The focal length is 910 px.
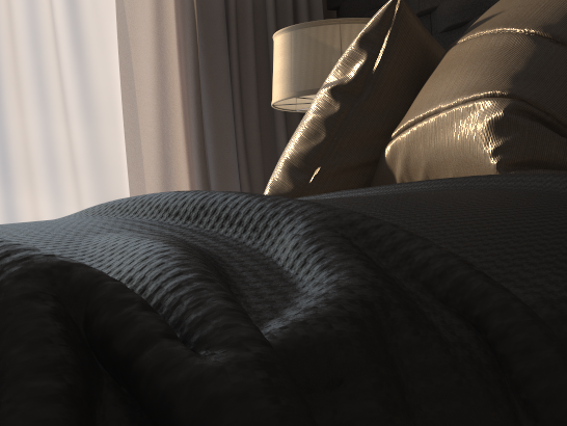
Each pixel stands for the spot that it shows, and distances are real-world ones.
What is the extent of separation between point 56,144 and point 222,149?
69 centimetres

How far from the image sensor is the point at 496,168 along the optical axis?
3.75ft

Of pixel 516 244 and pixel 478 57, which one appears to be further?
pixel 478 57

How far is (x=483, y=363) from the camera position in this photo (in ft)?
1.06

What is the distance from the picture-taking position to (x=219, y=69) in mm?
3870

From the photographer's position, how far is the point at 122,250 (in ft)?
1.29

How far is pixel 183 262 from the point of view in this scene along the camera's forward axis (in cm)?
34

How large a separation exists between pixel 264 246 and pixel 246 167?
3458mm

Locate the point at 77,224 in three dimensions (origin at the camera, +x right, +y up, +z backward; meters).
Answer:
(-0.12, -0.01, -0.55)

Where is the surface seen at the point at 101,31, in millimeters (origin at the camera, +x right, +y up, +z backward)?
(-737, 734, -3684)

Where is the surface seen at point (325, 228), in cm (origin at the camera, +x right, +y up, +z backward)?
(2, -1, -40)

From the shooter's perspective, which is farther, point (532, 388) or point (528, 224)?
point (528, 224)

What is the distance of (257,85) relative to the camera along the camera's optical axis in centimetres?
396

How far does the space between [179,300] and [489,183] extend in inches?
18.2

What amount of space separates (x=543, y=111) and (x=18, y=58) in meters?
2.77

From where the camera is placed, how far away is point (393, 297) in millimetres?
335

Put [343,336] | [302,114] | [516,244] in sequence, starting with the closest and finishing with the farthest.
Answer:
1. [343,336]
2. [516,244]
3. [302,114]

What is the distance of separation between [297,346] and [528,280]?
131 millimetres

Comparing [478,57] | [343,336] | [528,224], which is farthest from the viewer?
[478,57]

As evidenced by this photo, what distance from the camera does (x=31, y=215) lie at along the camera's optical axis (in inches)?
138

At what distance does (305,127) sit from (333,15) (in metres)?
2.71

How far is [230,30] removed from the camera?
3.93m
